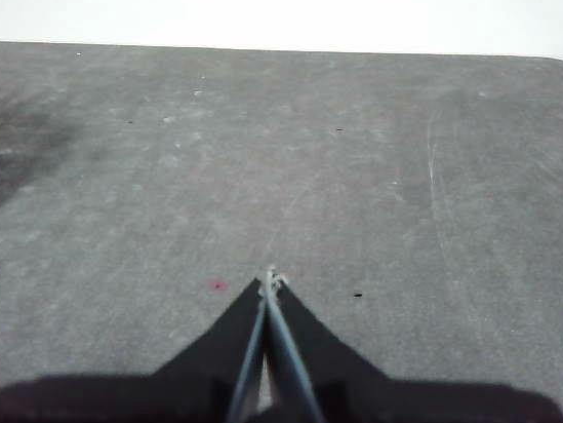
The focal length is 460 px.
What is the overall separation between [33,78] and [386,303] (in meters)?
0.529

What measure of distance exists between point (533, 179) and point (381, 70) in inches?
11.75

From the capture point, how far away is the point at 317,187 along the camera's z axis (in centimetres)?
39.1

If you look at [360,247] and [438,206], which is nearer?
[360,247]

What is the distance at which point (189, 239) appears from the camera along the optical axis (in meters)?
0.330

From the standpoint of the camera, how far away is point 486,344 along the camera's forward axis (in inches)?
10.37

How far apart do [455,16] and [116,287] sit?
0.616m

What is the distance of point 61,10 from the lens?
2.253 ft

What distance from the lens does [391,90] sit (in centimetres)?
58.0

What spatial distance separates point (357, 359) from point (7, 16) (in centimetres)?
81.4

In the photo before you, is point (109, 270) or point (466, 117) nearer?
point (109, 270)

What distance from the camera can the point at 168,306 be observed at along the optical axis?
279mm

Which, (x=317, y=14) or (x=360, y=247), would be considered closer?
(x=360, y=247)

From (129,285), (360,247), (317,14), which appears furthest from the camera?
(317,14)

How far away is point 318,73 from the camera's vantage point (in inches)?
24.66

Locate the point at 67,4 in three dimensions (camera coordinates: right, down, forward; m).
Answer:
(-0.321, -0.310, 0.682)

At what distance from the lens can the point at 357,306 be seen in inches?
11.14

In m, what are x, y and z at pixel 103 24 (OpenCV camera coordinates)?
(-0.272, -0.286, 0.696)

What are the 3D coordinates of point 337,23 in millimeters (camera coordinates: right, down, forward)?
(84, -280, 683)

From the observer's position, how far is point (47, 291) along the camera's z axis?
0.286 meters

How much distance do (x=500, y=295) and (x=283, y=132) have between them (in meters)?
0.263

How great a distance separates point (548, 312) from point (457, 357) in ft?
0.240

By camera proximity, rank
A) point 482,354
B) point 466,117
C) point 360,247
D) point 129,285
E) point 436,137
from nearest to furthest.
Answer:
point 482,354, point 129,285, point 360,247, point 436,137, point 466,117
